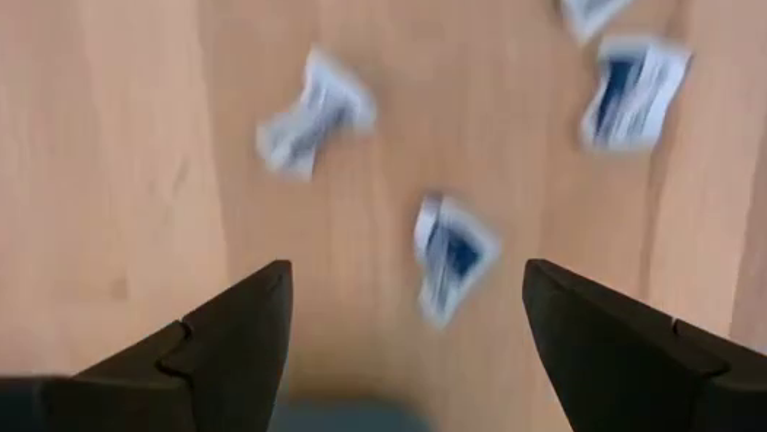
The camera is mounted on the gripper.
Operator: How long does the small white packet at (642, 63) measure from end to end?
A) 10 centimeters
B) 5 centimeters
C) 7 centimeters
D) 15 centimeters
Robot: B
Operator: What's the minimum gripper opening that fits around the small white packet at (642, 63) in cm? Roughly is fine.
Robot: 3 centimeters
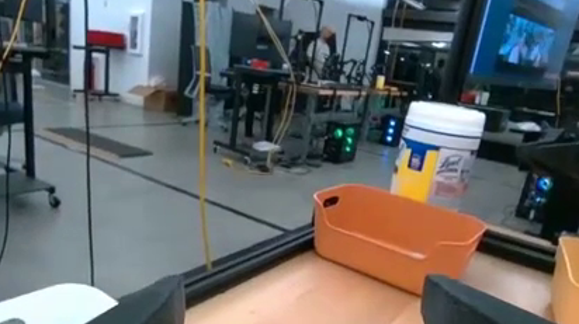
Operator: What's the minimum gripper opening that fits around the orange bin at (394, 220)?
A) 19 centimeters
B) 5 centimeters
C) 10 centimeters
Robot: A
